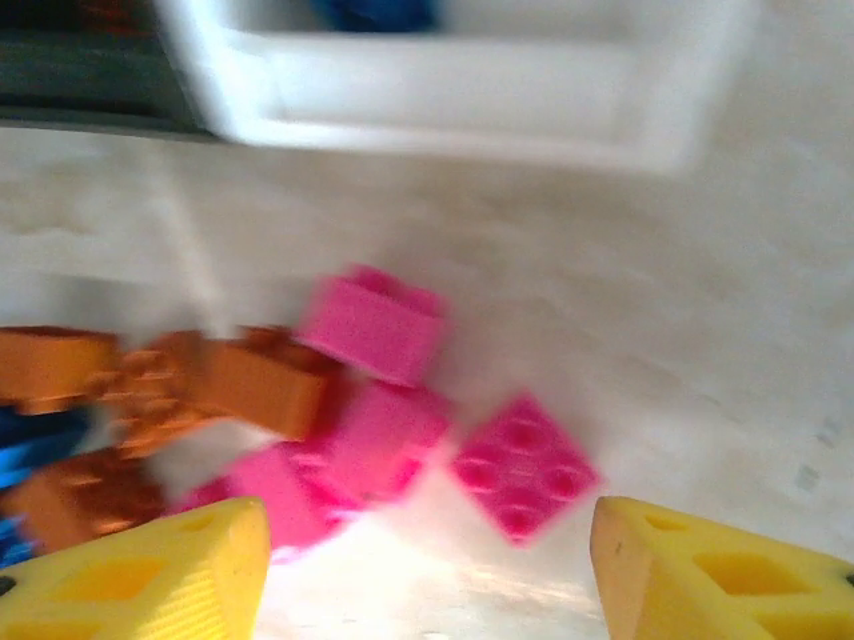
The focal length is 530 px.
When the orange-brown brick located at [96, 494] is spotted after the pink lego located at [523, 470] during a straight side-to-side glance across the photo, toward which side, right or left, is the glance moving?
=> left
To keep the orange-brown brick located at [96, 494] in the shot while discarding one half, left or right, which half goes?
=> right
